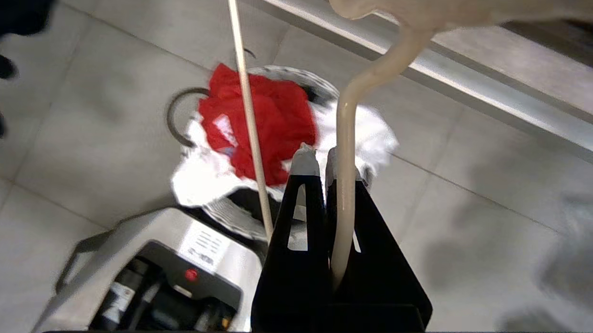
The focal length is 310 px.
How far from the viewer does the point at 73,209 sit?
0.99m

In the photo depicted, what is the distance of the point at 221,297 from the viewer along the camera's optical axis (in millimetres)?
723

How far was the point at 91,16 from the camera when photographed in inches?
39.43

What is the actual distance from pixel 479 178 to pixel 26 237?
4.859ft

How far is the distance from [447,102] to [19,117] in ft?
4.48

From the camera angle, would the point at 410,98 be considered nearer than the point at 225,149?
No

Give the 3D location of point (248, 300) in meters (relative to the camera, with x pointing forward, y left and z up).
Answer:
(0.725, 0.114, -0.315)

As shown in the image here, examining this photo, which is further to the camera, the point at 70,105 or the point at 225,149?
the point at 70,105

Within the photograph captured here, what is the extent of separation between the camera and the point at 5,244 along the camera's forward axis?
100.9cm

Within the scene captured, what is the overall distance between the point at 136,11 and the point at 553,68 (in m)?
1.18

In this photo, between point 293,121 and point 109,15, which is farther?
point 109,15

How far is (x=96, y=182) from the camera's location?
3.221 feet

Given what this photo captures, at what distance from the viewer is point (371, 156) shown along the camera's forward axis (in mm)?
629

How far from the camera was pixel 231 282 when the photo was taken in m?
0.72

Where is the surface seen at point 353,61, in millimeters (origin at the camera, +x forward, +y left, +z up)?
(967, -177, 327)

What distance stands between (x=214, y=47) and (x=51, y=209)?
746 mm

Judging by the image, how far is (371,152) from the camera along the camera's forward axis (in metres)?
0.63

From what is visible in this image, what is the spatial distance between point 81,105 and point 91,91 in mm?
57

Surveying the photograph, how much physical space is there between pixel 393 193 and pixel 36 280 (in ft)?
3.94

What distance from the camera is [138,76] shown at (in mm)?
972

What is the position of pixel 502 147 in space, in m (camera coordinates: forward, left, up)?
(0.968, -0.647, 0.058)
